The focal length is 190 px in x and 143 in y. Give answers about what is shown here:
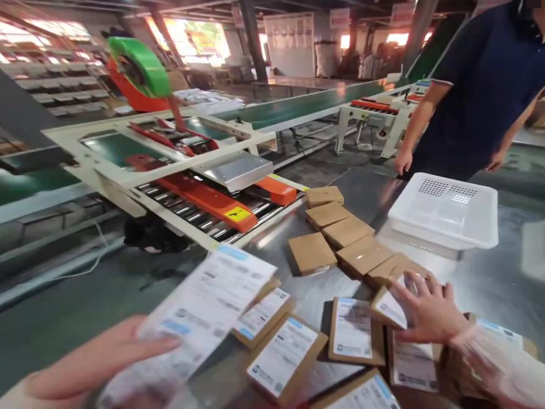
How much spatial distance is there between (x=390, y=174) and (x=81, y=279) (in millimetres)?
2381

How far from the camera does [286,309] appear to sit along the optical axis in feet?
1.517

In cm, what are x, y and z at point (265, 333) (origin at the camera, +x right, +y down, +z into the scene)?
(-1.5, 37.1, 42.1)

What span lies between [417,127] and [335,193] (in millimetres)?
558

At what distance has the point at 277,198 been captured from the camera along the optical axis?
82.6 centimetres

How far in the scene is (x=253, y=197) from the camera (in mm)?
962

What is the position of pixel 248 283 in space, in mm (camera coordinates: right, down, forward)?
(-27, 124, 238)

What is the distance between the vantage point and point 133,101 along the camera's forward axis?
2359 mm

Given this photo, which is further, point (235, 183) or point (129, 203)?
point (129, 203)

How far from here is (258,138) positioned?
0.833m

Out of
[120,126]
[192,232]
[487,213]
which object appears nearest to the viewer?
[487,213]

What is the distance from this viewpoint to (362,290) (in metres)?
0.497

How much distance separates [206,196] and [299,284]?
1.808 feet

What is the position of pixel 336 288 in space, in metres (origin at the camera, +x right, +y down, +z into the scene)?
(0.174, 0.311, 0.497)

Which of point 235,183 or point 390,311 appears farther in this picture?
point 235,183

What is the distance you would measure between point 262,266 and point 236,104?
2888mm

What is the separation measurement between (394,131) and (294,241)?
76.12 inches

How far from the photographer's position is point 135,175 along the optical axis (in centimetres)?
66.7

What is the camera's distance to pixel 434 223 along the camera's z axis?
1.998ft

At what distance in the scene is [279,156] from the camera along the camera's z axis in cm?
315.4

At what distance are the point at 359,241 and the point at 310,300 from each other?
10.34 inches

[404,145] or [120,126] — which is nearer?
[404,145]

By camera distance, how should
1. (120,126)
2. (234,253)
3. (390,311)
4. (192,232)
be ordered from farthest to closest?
1. (120,126)
2. (192,232)
3. (390,311)
4. (234,253)
